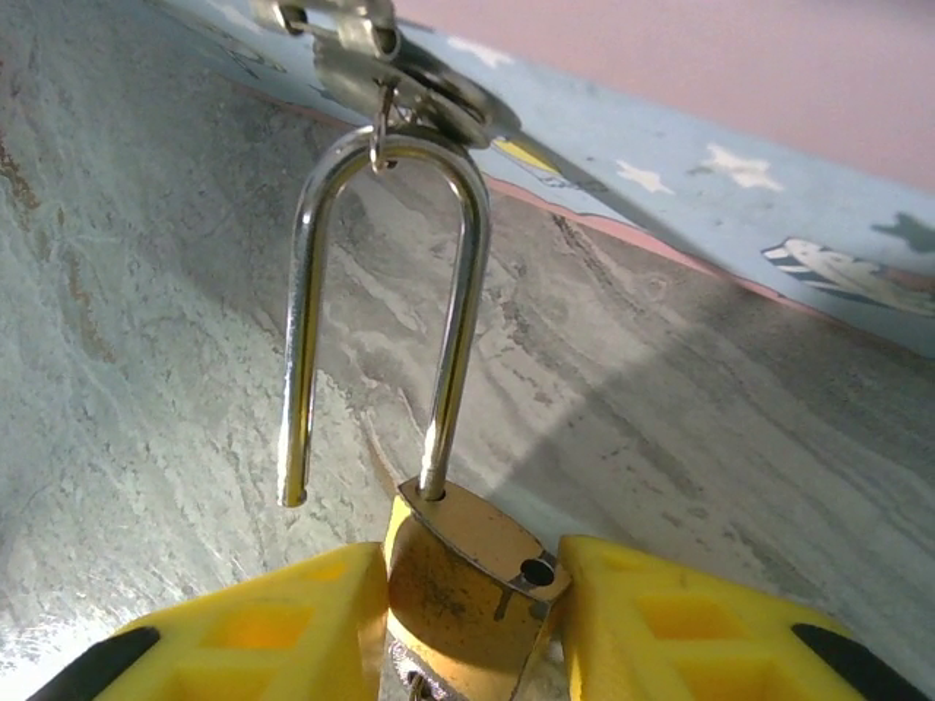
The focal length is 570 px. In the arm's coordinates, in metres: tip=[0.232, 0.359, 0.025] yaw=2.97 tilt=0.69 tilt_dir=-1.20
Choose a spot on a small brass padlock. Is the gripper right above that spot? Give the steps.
Small brass padlock: at (468, 586)
Where the gripper would land: (476, 566)
Offset right in the picture: about 0.004 m
Offset up in the picture: about 0.001 m
Picture right, in the arm's axes = (cos(yaw), sin(yaw)) = (cos(2.97), sin(2.97)) = (-0.985, 0.171)
Picture up, in the arm's axes = (-sin(yaw), cos(yaw)) = (-0.171, -0.985)
Move = offset right * picture right + offset up * picture up = 0.004 * (-0.985, 0.171) + 0.001 * (-0.171, -0.985) = (-0.004, 0.000) m
New position = tip + move = (0.232, 0.359) + (-0.004, 0.000) = (0.228, 0.359) m
Length of the move = sqrt((-0.004)^2 + 0.000^2) = 0.004 m
Lined up (within 0.02 m)? 0.004 < 0.02, so yes
